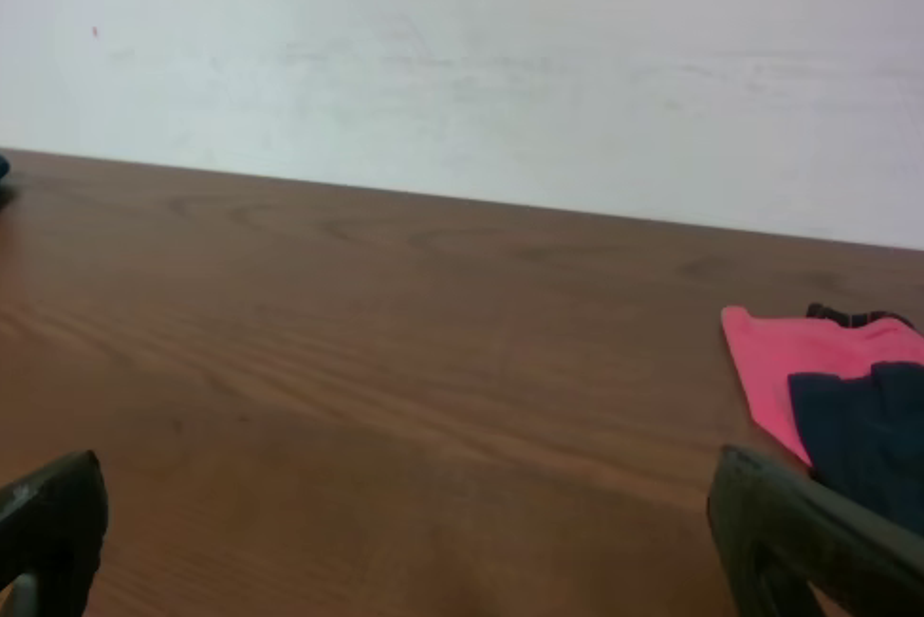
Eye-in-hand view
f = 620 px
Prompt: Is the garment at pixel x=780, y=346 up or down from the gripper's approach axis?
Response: down

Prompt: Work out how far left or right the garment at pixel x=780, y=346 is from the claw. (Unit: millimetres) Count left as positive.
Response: -246

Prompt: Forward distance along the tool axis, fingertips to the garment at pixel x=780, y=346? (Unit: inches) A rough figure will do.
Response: 11

